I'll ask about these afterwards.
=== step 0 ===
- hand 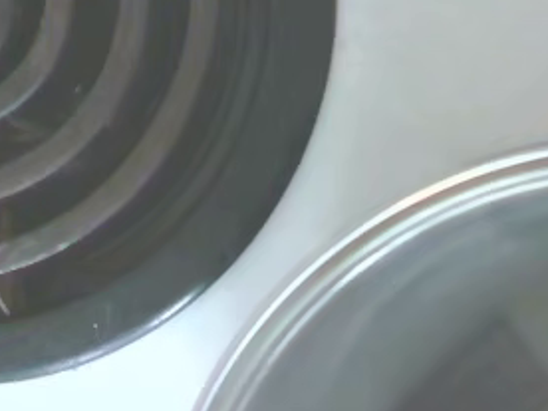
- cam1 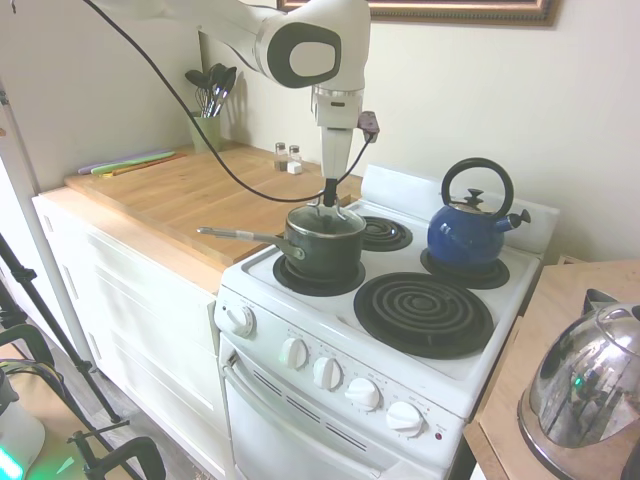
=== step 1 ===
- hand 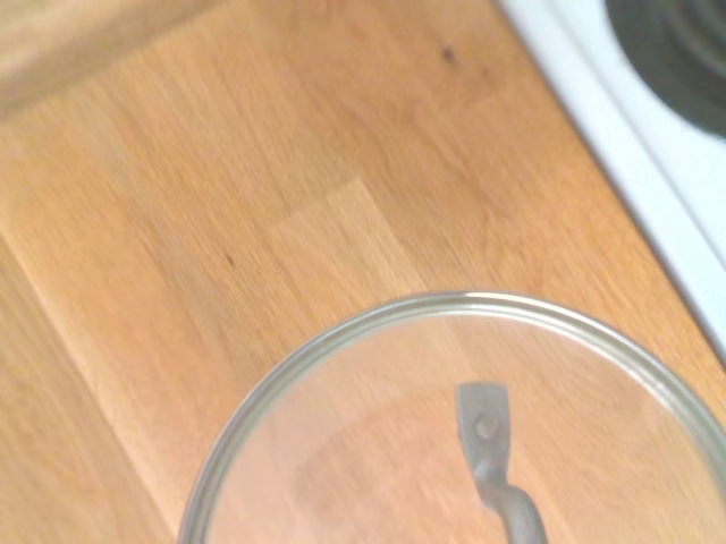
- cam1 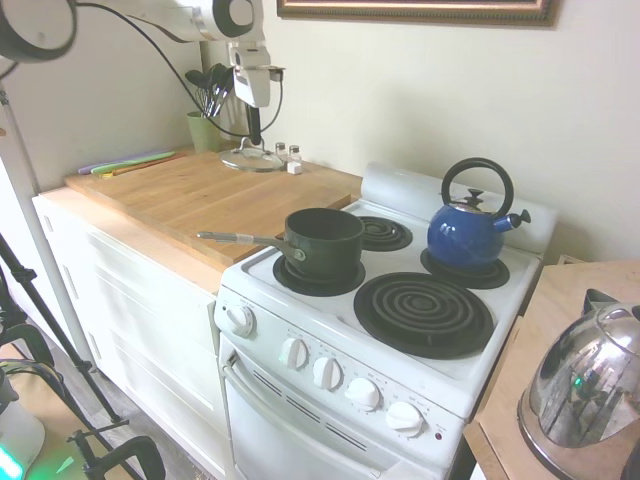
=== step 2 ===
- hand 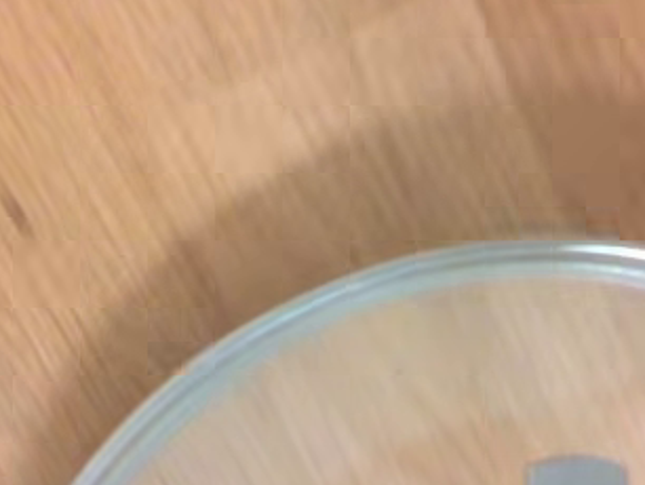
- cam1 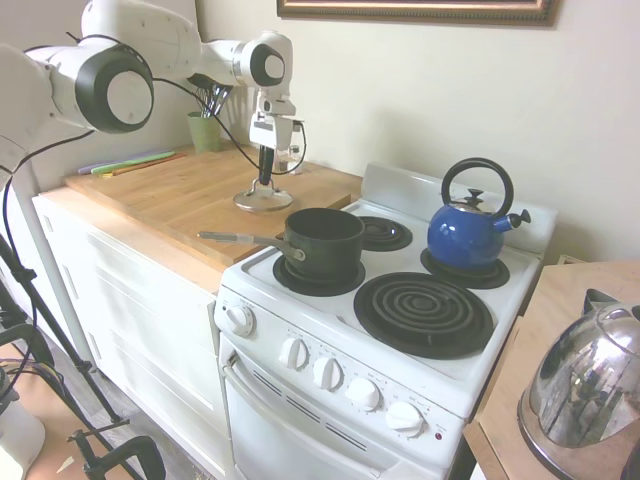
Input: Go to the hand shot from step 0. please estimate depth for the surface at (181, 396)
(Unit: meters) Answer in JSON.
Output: {"result_m": 0.293}
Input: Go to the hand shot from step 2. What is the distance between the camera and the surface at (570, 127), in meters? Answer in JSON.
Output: {"result_m": 0.187}
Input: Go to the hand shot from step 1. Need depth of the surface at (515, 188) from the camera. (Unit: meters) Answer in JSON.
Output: {"result_m": 0.318}
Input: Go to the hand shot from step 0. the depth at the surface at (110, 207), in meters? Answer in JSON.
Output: {"result_m": 0.291}
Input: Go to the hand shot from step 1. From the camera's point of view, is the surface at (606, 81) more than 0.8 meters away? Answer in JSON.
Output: {"result": false}
